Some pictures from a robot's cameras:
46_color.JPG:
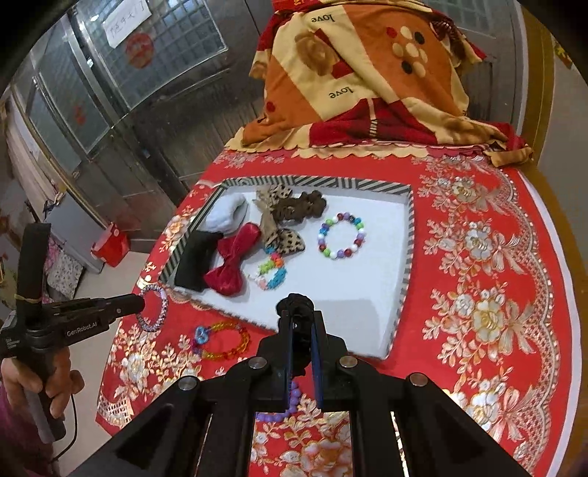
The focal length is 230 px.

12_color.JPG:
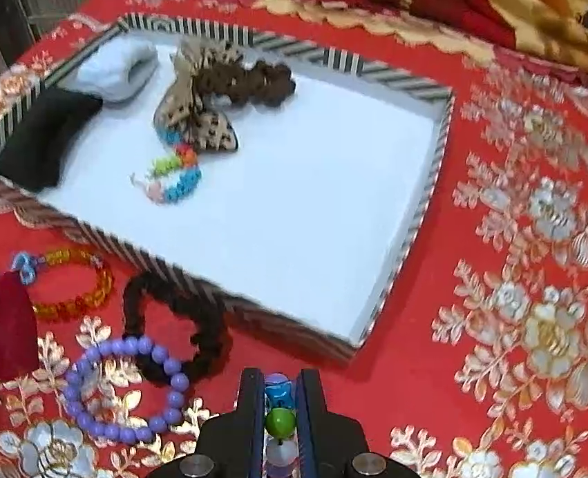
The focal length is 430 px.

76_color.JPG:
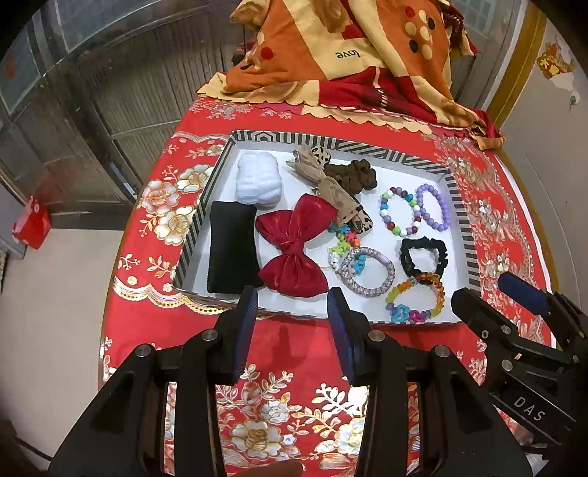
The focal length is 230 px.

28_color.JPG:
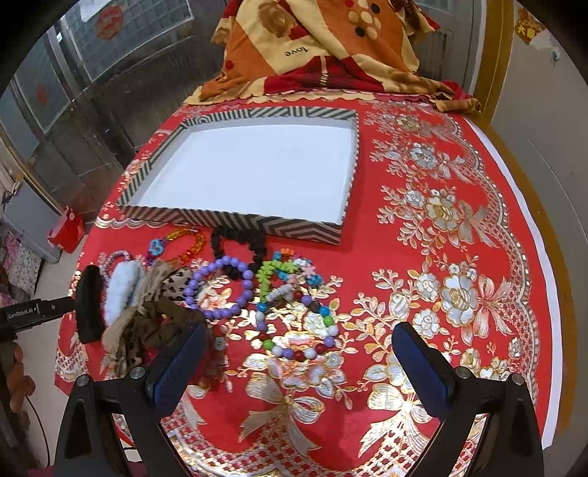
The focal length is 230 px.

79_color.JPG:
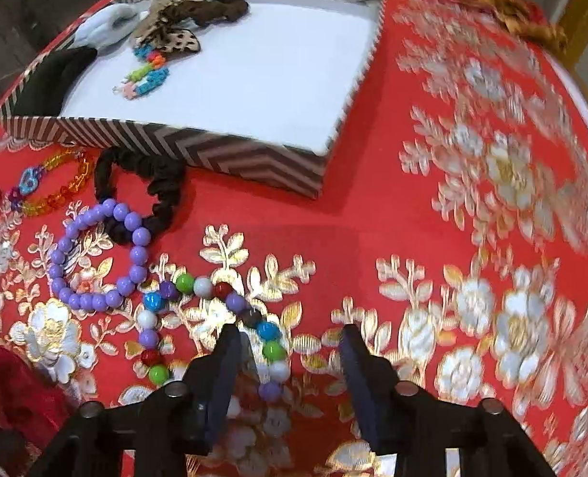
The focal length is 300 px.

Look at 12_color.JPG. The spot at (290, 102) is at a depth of 0.34 m.
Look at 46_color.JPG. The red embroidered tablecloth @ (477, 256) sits 0.22 m from the camera.
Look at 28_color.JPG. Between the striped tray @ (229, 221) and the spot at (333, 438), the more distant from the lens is the striped tray @ (229, 221).
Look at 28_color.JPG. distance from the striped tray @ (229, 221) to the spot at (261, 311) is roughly 0.10 m
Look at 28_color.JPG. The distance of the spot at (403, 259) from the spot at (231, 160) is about 0.27 m.
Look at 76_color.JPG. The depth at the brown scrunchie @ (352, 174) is 0.27 m.
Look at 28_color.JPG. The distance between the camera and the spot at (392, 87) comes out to 0.36 m.
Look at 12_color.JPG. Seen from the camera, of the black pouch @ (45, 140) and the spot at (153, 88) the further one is the spot at (153, 88).
